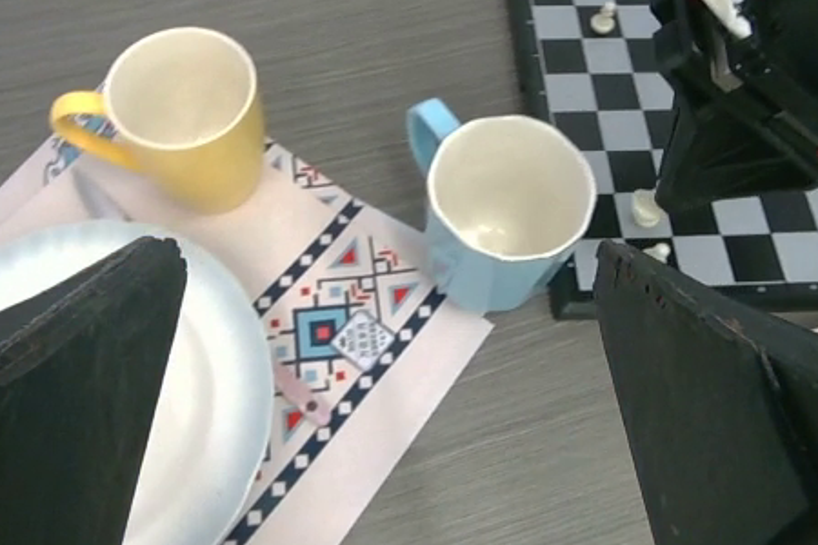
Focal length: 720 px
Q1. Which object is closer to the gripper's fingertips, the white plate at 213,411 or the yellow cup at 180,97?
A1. white plate

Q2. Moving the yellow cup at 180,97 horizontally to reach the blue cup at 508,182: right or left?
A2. right

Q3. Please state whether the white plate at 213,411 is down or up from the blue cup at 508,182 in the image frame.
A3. down

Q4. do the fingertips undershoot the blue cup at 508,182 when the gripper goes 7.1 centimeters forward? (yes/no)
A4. Yes

